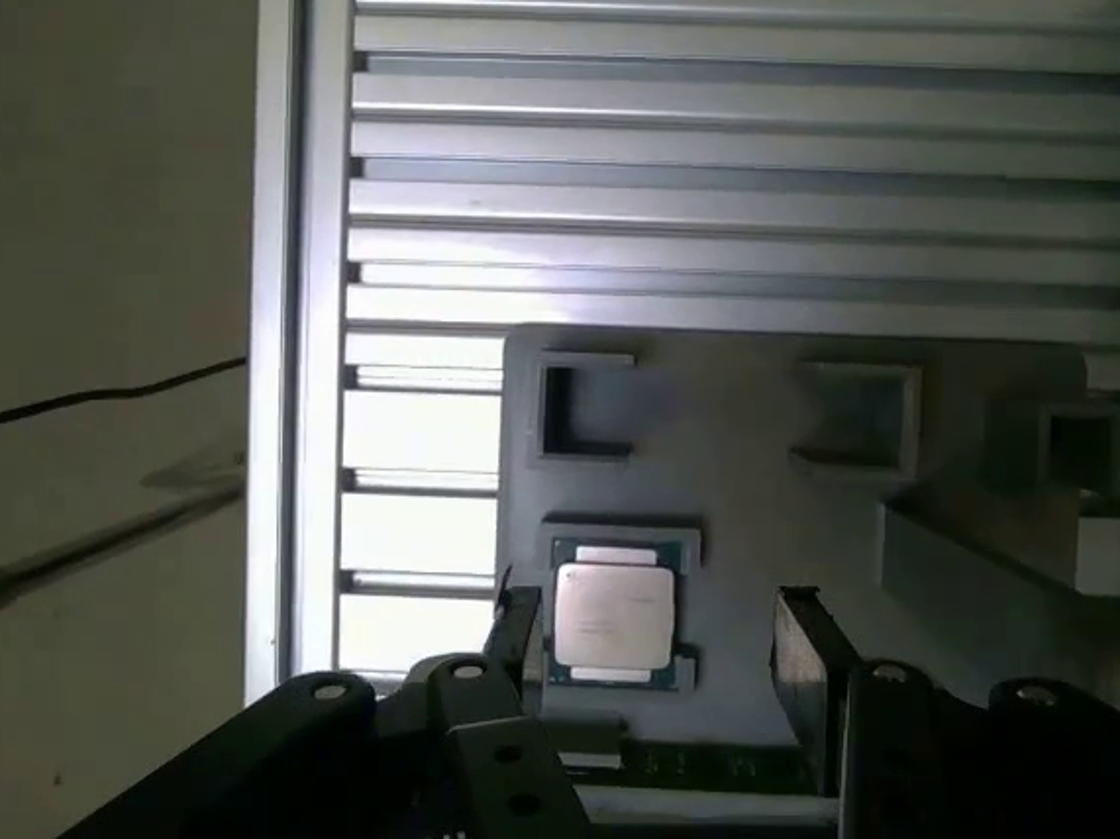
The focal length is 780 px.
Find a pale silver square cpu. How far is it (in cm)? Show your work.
Location: (612, 608)
Opposite edges: (613, 565), (613, 679)
Apparent span = 679 − 565 = 114 px
Physical span ≈ 4.3 cm
Distance from the camera = focal length × physical span / apparent span = 780 × 4.3 / 114 = 29.4 cm
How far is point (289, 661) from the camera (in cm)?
30.5
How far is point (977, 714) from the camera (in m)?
0.109
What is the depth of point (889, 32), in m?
0.288
